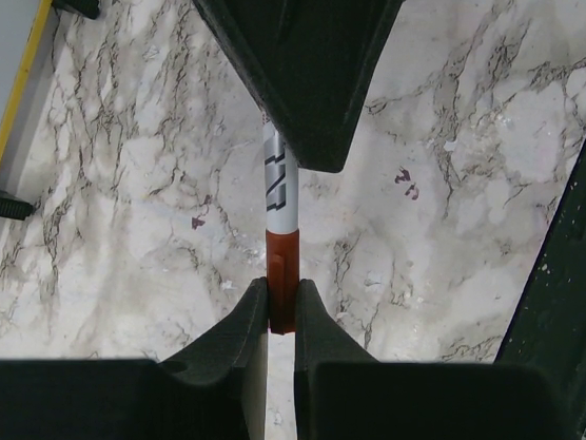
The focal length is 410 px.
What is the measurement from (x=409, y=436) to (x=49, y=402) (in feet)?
0.09

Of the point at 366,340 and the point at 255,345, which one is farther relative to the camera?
the point at 366,340

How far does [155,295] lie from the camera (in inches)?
11.03

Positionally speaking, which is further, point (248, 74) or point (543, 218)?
point (543, 218)

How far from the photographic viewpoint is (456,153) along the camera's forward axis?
251mm

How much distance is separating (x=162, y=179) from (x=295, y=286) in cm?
17.6

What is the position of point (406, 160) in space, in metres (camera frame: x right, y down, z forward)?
(0.070, -0.036, 0.255)

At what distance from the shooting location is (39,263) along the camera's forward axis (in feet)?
0.96

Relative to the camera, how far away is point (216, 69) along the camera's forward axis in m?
0.27

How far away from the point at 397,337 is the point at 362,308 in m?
0.03

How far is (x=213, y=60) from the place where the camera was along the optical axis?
0.891 feet

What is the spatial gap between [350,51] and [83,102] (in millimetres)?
249

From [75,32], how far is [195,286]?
0.19m

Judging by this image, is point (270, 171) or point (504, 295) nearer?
point (270, 171)

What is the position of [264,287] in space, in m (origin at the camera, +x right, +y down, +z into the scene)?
(-0.009, 0.022, 0.134)

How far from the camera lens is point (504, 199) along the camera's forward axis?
248mm

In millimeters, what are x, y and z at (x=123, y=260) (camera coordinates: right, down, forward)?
(-115, 27, 283)

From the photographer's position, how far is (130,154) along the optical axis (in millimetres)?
281

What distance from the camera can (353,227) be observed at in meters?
0.26

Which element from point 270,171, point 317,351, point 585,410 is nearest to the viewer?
point 317,351

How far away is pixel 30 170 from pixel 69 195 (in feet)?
0.11

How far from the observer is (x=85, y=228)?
28.6 centimetres

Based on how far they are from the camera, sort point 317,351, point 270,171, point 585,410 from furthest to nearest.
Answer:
1. point 585,410
2. point 270,171
3. point 317,351
